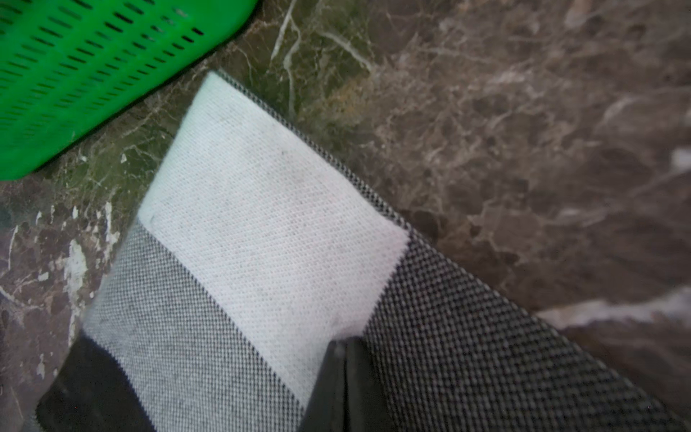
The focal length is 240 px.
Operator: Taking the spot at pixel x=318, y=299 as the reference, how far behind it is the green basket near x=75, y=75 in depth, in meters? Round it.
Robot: 0.03m.
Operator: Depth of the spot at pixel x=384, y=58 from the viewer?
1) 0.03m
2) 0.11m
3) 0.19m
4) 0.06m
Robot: 2
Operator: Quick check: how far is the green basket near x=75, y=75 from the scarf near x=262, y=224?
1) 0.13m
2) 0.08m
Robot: 1
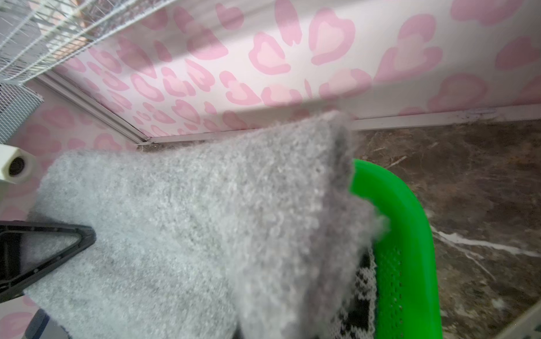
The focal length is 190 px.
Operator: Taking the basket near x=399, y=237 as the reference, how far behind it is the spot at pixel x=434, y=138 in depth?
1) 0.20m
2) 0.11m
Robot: 2
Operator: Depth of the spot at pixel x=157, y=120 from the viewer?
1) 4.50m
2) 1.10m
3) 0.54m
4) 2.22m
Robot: 3
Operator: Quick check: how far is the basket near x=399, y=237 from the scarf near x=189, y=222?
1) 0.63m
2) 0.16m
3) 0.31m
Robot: 2
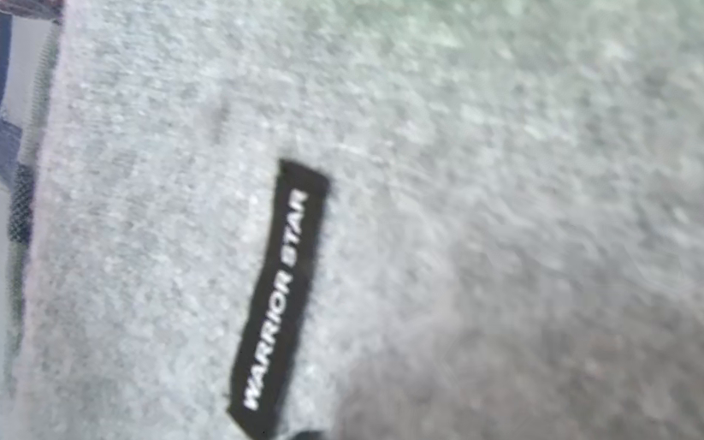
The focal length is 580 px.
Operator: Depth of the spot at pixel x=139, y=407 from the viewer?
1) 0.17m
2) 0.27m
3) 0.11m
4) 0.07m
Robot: 1
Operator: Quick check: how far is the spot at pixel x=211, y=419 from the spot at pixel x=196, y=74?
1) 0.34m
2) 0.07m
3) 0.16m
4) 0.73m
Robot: 2
